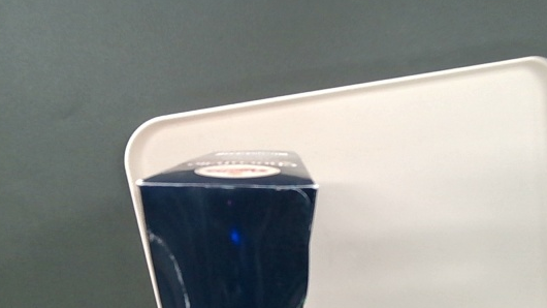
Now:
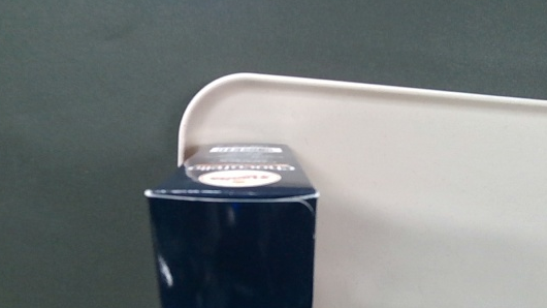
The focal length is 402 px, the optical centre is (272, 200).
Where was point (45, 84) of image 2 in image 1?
[27, 157]
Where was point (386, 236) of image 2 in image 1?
hidden
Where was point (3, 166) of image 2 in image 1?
[10, 221]
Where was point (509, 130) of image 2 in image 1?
[355, 111]
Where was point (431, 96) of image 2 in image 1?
[294, 101]
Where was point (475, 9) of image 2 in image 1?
[306, 38]
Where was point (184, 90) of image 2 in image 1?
[123, 138]
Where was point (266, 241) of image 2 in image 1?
moved
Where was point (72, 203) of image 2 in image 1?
[63, 235]
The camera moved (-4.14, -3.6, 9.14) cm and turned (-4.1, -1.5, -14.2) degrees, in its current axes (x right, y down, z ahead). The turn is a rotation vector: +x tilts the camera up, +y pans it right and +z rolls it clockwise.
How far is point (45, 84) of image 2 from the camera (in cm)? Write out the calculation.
In image 1: (27, 157)
Lens distortion: small
Corrected for the turn = (27, 157) rotated by (4.1, 1.5, 14.2) degrees = (59, 71)
Disparity in x = 59 - 45 = 14 px
Pixels from centre = 59 - 272 = -213 px
Depth = (focal length * move right - pixels from centre * move ahead) / disparity = (402 * (-4.14) - (-213) * 9.14) / 14 = (-1664.28 - (-1946.82)) / 14 = 282.54 / 14 = 20.2 cm
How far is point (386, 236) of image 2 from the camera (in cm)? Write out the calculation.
In image 1: hidden, so can't triangulate
Depth ≈ 23.9 cm
